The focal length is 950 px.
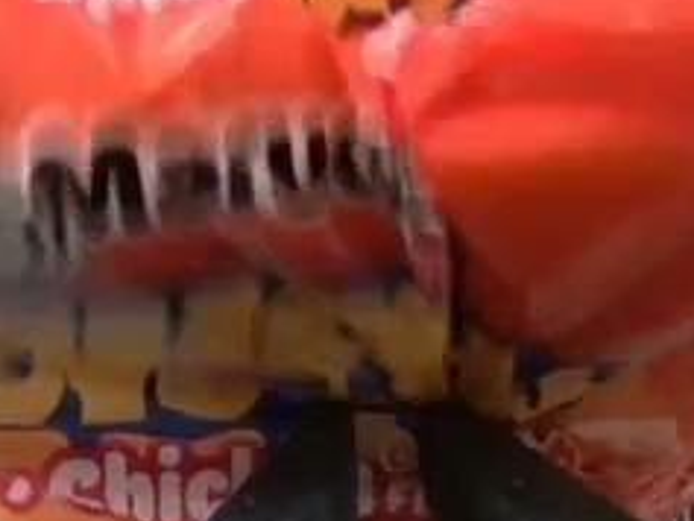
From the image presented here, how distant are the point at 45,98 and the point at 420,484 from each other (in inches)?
2.27

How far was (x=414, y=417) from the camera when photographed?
0.343 ft

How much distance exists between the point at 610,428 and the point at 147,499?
0.170 feet

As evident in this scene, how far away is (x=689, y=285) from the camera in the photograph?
9.2cm

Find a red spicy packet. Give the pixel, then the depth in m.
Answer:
(241, 127), 0.079 m

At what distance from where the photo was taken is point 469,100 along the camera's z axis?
3.13 inches

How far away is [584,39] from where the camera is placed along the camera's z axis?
2.99 inches

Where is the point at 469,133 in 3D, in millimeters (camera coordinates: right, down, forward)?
(10, -11, 80)

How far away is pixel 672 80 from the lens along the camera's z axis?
7.7cm

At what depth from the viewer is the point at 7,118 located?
0.076 meters

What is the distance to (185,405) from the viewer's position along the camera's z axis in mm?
99

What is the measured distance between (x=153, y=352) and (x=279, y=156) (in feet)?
0.090

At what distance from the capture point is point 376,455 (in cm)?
10.7

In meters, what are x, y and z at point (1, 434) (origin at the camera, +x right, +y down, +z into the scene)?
(-0.037, 0.019, 0.100)
